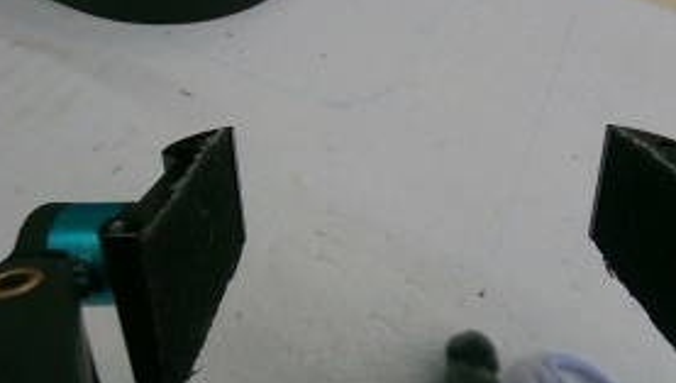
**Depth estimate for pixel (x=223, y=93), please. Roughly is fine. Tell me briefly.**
24 centimeters or so.

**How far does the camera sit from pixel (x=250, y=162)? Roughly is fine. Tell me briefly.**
22 centimeters, roughly.

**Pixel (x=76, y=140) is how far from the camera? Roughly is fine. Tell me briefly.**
The depth is 22 centimeters.

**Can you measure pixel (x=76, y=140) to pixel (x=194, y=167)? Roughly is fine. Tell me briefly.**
That's roughly 15 centimeters.

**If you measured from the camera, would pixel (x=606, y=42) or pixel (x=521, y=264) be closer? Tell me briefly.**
That would be pixel (x=521, y=264).

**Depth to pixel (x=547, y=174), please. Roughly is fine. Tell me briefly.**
Close to 23 centimeters.

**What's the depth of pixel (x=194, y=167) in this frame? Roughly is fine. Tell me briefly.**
I'd say 9 centimeters.

